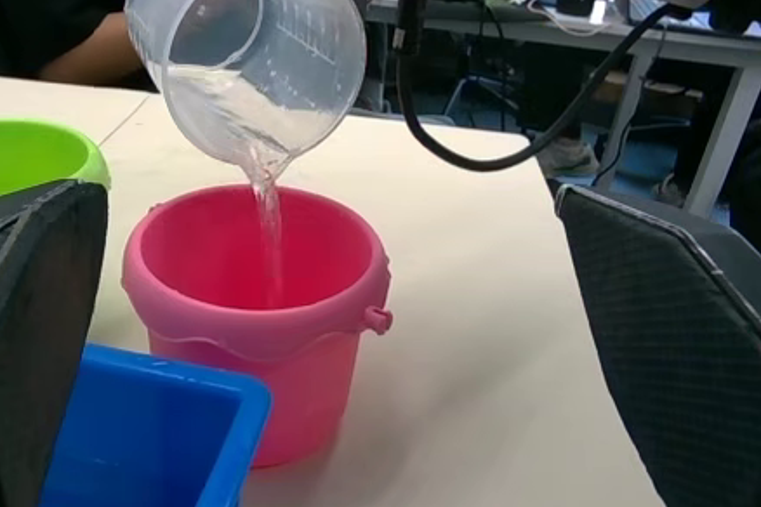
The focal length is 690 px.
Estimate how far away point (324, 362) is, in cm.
28.0
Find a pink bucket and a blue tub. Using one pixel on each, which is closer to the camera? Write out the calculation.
Pink bucket: pixel (195, 280), depth ≈ 34.0 cm
Blue tub: pixel (160, 434), depth ≈ 25.2 cm
Compare the depths: 25.2 < 34.0
Closer: blue tub
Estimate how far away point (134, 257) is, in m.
0.294
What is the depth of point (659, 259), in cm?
7.6
